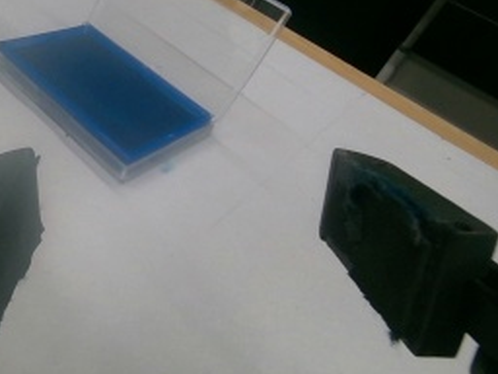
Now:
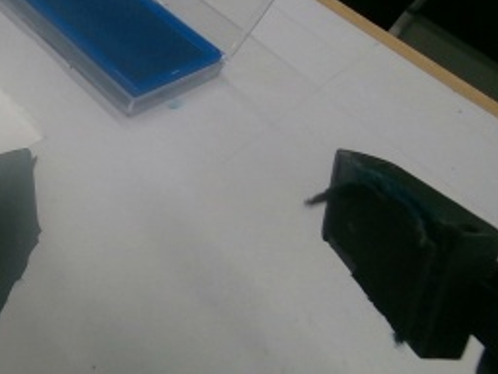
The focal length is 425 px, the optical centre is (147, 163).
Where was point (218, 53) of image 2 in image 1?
[208, 116]
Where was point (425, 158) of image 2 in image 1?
hidden
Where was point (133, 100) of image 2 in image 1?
[126, 167]
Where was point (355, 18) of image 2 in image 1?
[343, 67]
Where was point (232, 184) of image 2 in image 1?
[224, 246]
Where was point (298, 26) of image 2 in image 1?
[287, 81]
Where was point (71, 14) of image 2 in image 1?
[66, 85]
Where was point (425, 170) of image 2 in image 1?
hidden
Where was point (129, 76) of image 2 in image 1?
[122, 144]
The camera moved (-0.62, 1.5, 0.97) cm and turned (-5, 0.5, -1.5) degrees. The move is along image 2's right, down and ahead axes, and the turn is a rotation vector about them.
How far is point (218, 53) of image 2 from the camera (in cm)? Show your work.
Same point in image 1: (208, 116)
Lens distortion: small
With the camera's turn undone = (208, 116) rotated by (5, -0.5, 1.5) degrees = (207, 80)
Disparity in y = 80 − 53 = 27 px
Pixels from centre = 80 − 163 = -83 px
Depth = (focal length × move down − pixels from centre × move ahead) ÷ disparity = (425 × 1.5 − (-83) × 0.97) ÷ 27 = (637.5 − (-80.51)) ÷ 27 = 718.01 ÷ 27 = 26.6 cm
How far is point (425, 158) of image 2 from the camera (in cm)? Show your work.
Same point in image 1: hidden, so can't triangulate
Depth ≈ 29.5 cm
